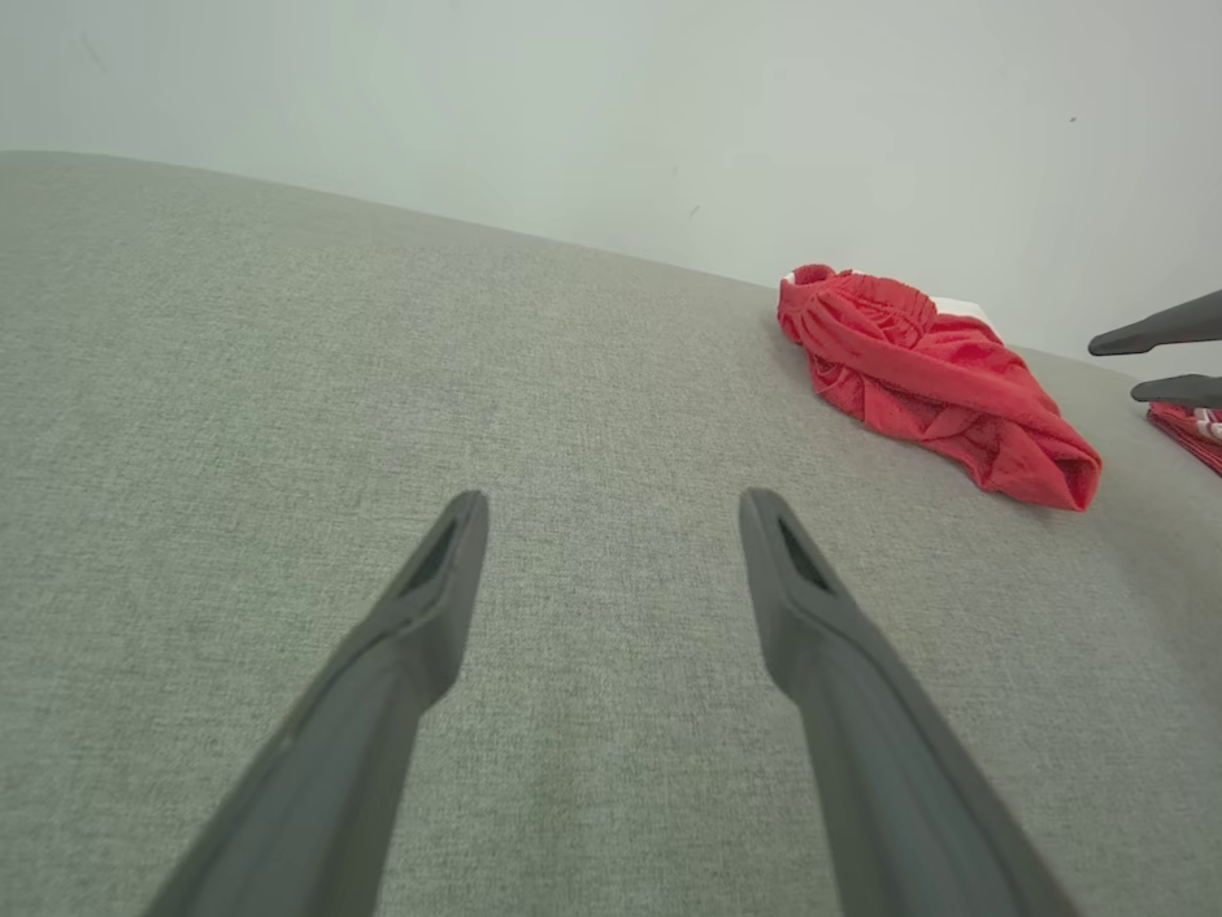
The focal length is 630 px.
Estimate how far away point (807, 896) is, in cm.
15.3
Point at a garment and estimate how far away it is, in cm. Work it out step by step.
Location: (931, 387)
Opposite edges: (779, 295), (1102, 468)
Apparent size = √((1102 - 779)² + (468 - 295)²) = 366 px
Real size ≈ 17.9 cm
Depth = focal length · real size / apparent size = 630 · 17.9 / 366 = 30.8 cm
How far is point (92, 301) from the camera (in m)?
0.24
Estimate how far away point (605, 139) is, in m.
0.61
